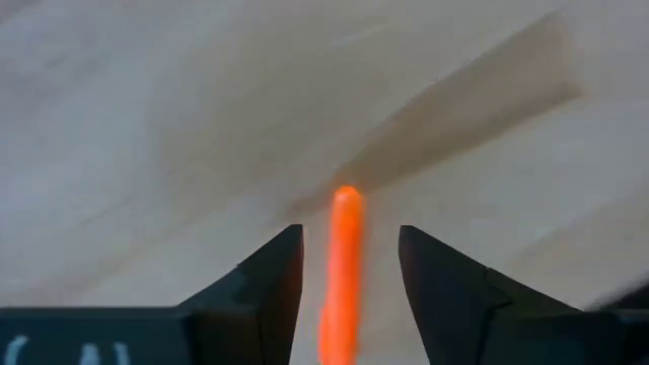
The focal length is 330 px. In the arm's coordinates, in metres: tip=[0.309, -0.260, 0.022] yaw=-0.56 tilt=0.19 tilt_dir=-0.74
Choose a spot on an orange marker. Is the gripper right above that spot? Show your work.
Orange marker: at (345, 265)
Where the gripper would land: (347, 224)
Gap right in the picture ≈ -0.001 m
Gap up in the picture ≈ -0.019 m
Picture right, in the arm's axes = (cos(yaw), sin(yaw)) = (cos(-0.56), sin(-0.56)) = (0.847, -0.531)
Picture up, in the arm's axes = (-sin(yaw), cos(yaw)) = (0.531, 0.847)
Move = gap right · picture right + gap up · picture up = -0.001 · (0.847, -0.531) + (-0.019) · (0.531, 0.847) = (-0.011, -0.016) m
Goal = tip + move = (0.309, -0.260) + (-0.011, -0.016) = (0.298, -0.276) m
Distance to move = √((-0.011)² + (-0.016)²) = 0.019 m
Lined up (within 0.02 m)? 0.019 < 0.02, so yes
